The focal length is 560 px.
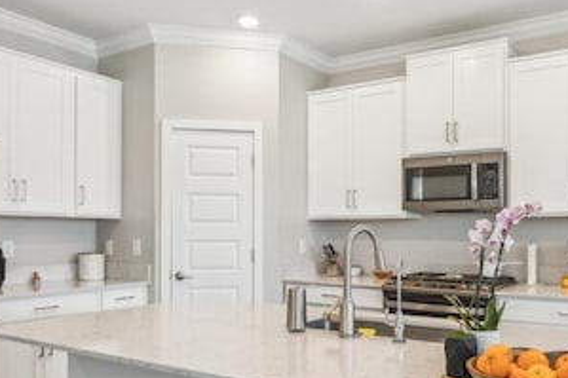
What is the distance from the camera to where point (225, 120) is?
429 cm

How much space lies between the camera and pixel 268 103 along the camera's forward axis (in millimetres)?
4364

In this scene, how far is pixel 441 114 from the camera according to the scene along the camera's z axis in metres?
3.88

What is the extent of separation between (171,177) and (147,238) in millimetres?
483

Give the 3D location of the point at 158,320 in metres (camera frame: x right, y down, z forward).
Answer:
(-0.50, 0.54, 2.29)

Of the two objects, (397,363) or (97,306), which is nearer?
(397,363)

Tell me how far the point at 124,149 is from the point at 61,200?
626 millimetres

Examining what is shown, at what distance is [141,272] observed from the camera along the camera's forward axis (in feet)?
13.7

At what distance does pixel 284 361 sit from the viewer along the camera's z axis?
158 centimetres

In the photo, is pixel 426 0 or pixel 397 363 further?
pixel 426 0

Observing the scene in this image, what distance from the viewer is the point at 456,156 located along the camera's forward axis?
3789 millimetres

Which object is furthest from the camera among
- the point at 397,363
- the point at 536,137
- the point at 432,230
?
the point at 432,230

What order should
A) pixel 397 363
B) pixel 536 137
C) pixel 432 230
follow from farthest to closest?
1. pixel 432 230
2. pixel 536 137
3. pixel 397 363

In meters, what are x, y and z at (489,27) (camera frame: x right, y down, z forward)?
(1.50, -1.16, 4.01)

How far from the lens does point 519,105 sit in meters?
3.61

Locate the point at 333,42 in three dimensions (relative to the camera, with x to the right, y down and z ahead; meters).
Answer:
(0.41, -1.15, 4.50)

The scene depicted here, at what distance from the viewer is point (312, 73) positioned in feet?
15.7

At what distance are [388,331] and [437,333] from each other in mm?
343

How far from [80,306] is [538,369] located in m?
3.30

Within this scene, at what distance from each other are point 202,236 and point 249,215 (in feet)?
1.26

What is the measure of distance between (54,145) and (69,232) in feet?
2.36

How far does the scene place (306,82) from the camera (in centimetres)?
473

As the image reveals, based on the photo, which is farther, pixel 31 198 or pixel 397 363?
pixel 31 198
